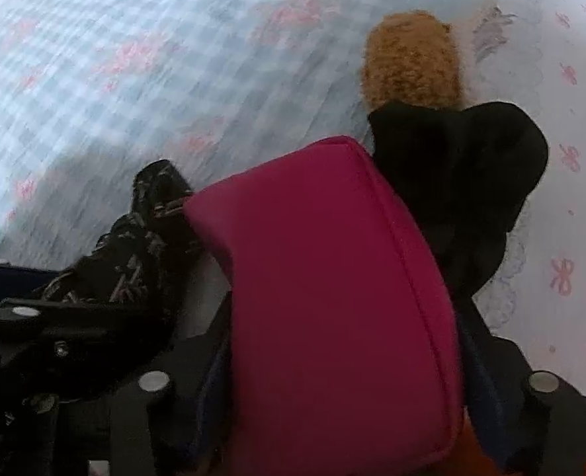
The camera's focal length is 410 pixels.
Tell me the distance from the viewpoint to the spot at pixel (489, 377). Reply in plain English. Maybe 73 mm.
Tell me the distance from the viewpoint to the spot at pixel (38, 325). Reply in plain English. Maybe 89 mm.
Tell me the distance from the viewpoint to the spot at pixel (393, 438). Reply in plain English. Maybe 75 mm.
Tell me the distance from the viewpoint to the spot at pixel (510, 30). Reply in plain English. Maybe 173 mm.
Tell me the distance from the viewpoint to the spot at pixel (148, 379). Reply in plain English. Maybe 77 mm.
Tell me the distance from the viewpoint to the spot at pixel (313, 317). Reply in plain English. Maybe 87 mm.
How far away from the viewer does the spot at pixel (205, 104) sit? Reply in plain English. The spot at pixel (205, 104) sits about 171 mm away.
Distance from the spot at pixel (313, 317) to the spot at pixel (510, 30)? Reply in plain English. 189 mm or so.
